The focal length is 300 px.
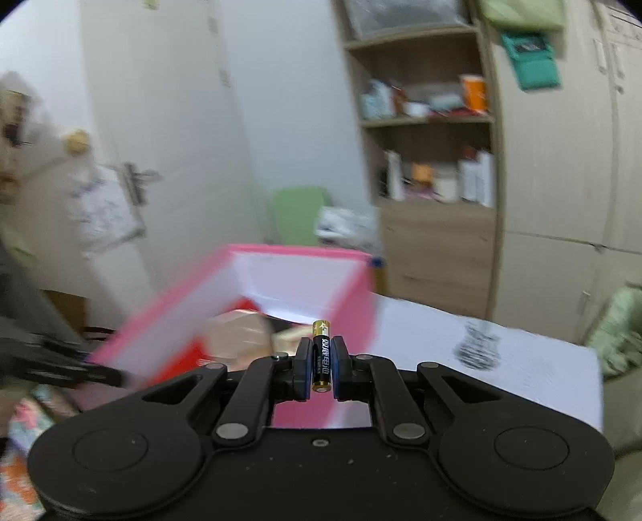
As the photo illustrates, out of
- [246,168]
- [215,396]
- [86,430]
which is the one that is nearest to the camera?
[86,430]

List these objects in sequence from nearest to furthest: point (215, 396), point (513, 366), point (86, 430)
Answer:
1. point (86, 430)
2. point (215, 396)
3. point (513, 366)

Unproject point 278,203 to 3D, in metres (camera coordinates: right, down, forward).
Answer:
(-0.251, -0.450, 1.774)

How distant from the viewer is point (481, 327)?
1.125ft

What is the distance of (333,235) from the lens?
4.474 feet

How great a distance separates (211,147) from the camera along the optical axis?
1.413m

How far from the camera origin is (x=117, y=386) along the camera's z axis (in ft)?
0.795

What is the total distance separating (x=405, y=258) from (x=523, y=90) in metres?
0.764

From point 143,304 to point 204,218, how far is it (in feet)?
1.788

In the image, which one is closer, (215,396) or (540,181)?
(215,396)

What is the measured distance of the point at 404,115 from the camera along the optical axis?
0.919m

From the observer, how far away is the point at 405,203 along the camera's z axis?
41.12 inches

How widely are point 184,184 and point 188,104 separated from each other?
42.9 cm

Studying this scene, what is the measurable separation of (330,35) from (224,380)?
149.6cm

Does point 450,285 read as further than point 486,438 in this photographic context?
Yes

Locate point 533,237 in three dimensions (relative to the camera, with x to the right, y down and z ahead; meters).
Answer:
(0.685, -0.128, 0.776)

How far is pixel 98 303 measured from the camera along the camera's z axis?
3.377ft

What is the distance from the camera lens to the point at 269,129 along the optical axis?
1519 millimetres

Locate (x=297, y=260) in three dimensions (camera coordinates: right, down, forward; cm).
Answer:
(-2.7, -2.1, 37.1)

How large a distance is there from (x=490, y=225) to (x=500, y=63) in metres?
0.532

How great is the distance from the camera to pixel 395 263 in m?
1.184

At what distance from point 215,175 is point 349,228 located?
77.6cm
